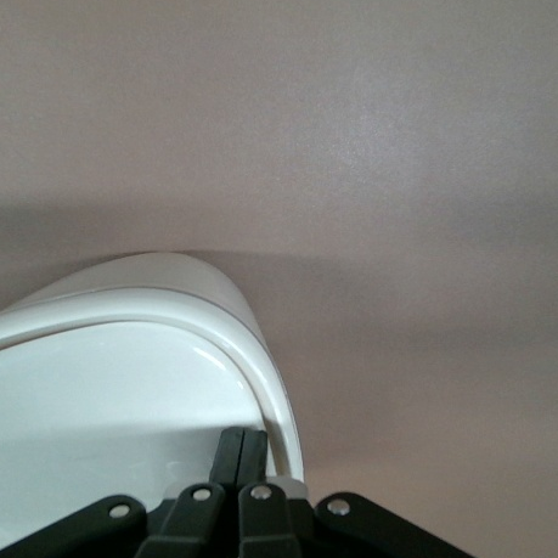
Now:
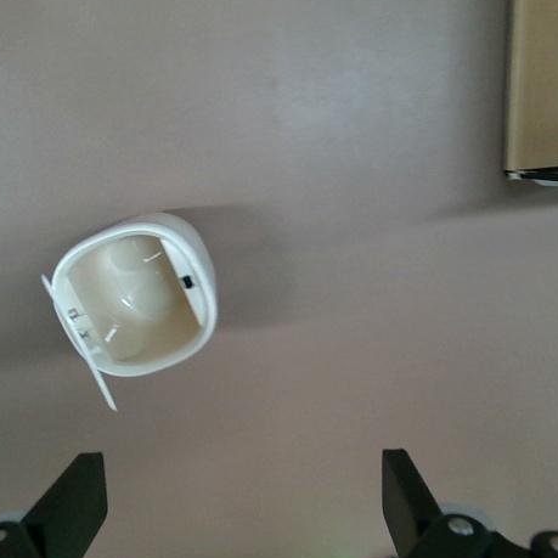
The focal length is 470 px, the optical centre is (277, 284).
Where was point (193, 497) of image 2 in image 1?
out of view
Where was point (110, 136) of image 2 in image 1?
[102, 95]
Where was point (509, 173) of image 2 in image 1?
out of view
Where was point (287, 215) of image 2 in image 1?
[405, 287]
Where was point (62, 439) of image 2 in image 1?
out of view
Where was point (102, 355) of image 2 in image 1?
out of view
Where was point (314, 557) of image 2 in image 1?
out of view
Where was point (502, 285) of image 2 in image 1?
out of view
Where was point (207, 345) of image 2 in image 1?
hidden
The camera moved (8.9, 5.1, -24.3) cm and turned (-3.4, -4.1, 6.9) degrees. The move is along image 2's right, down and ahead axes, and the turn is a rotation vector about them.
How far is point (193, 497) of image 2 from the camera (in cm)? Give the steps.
Match in image 1: out of view, so can't triangulate
Estimated depth ≈ 62.6 cm
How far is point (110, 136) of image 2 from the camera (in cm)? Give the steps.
Match in image 1: (102, 95)
Lens distortion: small
Without the rotation = (102, 95) rotated by (3.4, 4.1, -6.9) degrees = (113, 88)
Disparity in y = 88 - 136 = -48 px
Pixels from centre = 88 - 284 = -196 px
Depth = (focal length × move down - pixels from centre × move ahead) / disparity = (470 × 5.1 - (-196) × (-24.3)) / (-48) = (2397 - 4762.8) / (-48) = -2365.8 / (-48) = 49.3 cm
